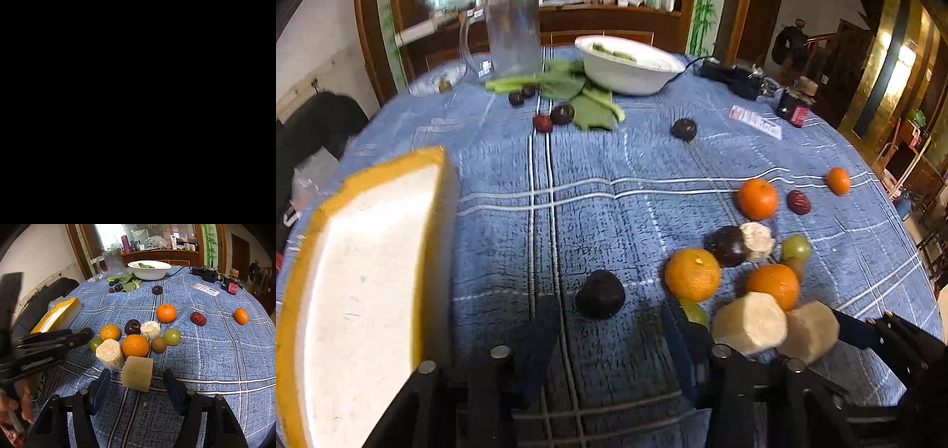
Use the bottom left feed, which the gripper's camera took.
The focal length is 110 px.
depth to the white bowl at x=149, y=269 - 26 cm
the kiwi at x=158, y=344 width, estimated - 2 cm
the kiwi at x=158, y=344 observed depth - 13 cm
